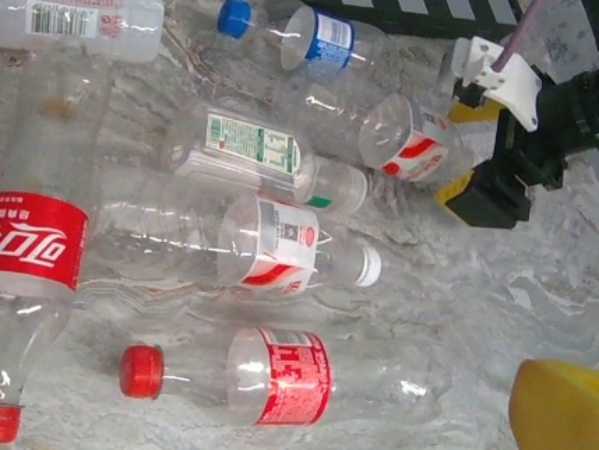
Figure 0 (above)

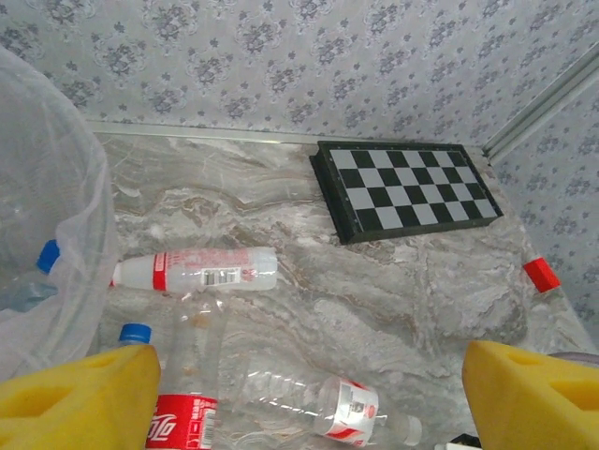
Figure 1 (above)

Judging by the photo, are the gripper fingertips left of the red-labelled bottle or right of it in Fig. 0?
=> Right
